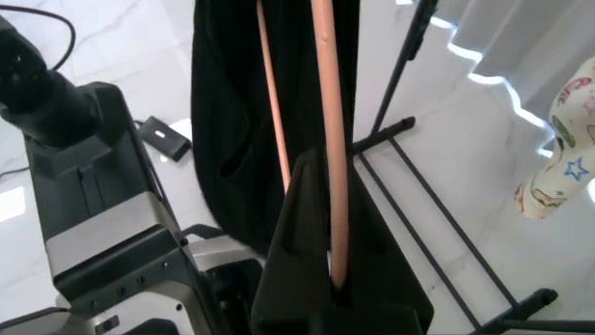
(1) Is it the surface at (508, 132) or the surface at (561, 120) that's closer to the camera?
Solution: The surface at (561, 120)
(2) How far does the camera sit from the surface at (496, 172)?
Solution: 118.7 centimeters
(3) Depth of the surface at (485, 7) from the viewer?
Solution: 130.3 centimeters
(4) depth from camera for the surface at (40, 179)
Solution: 42.6 centimeters
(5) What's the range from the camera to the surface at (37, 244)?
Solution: 107.4 centimeters
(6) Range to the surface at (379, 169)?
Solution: 120.5 centimeters
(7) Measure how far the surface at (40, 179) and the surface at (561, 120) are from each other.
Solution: 74.0 centimeters
